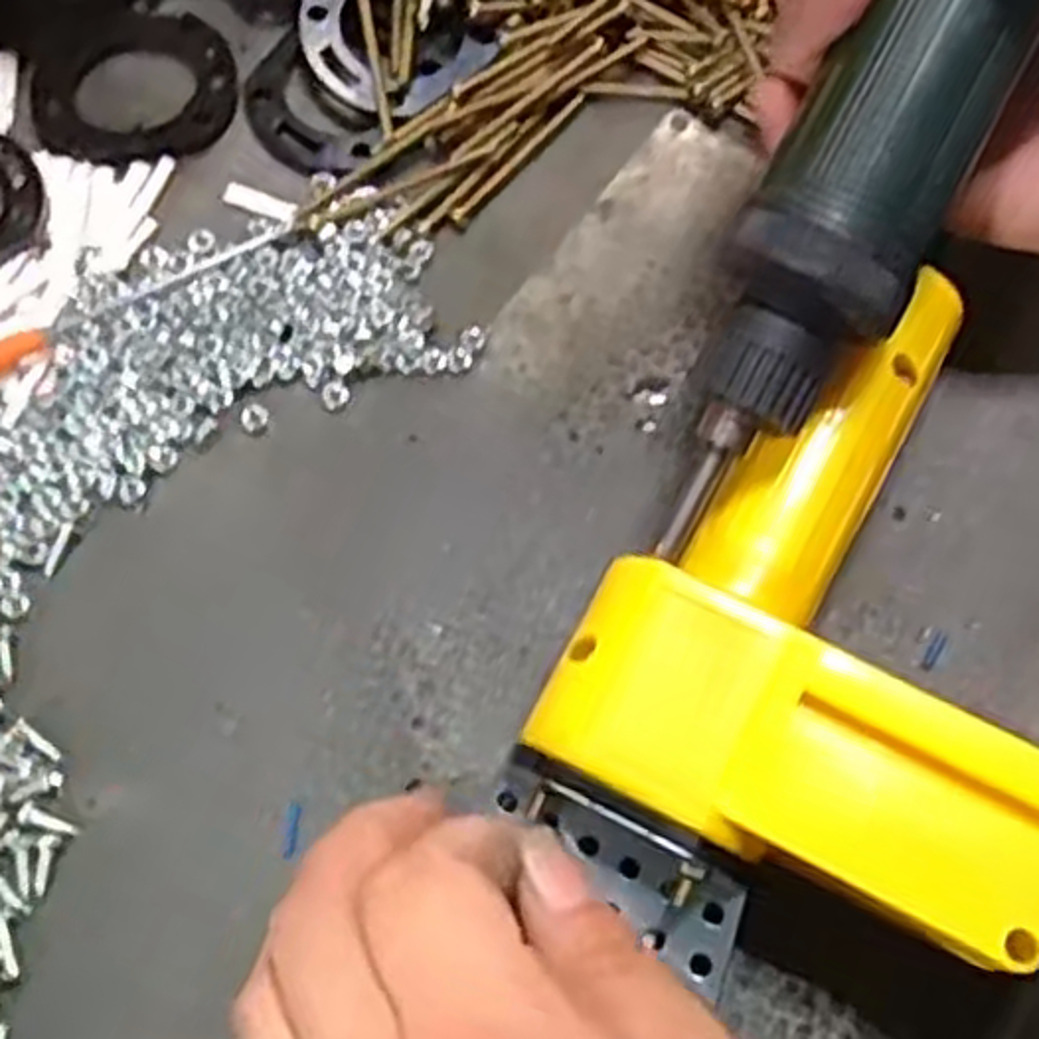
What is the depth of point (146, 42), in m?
0.356
